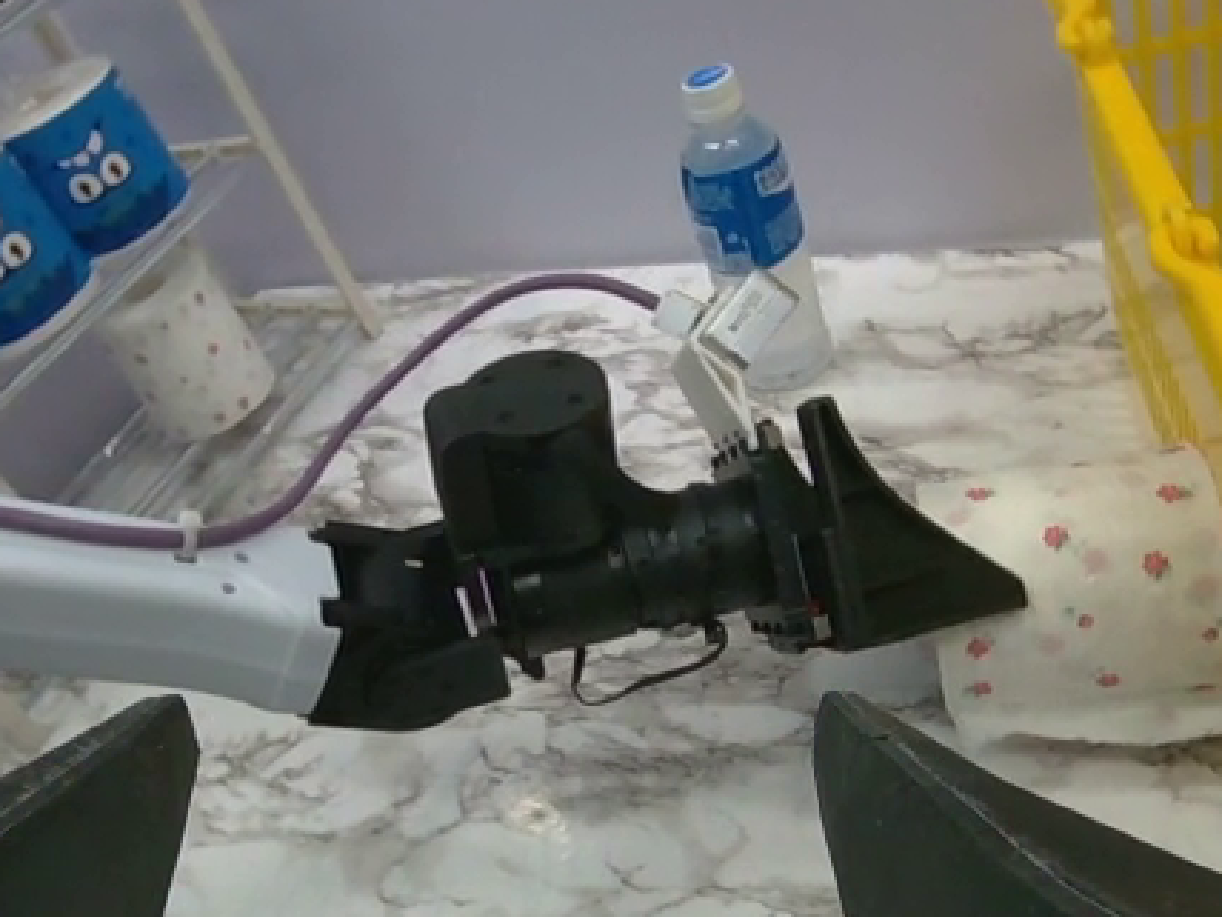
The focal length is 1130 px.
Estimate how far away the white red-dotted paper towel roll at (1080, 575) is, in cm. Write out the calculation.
Actual size: about 11.8 cm
Edges: (1066, 466), (1102, 741)
Size in pixels = sqrt((1102 - 1066)^2 + (741 - 466)^2) = 277 px
Distance from the camera = focal length * actual size / size in pixels = 1130 * 11.8 / 277 = 48.1 cm
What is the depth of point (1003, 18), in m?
0.67
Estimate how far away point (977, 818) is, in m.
0.10
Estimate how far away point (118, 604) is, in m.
0.40
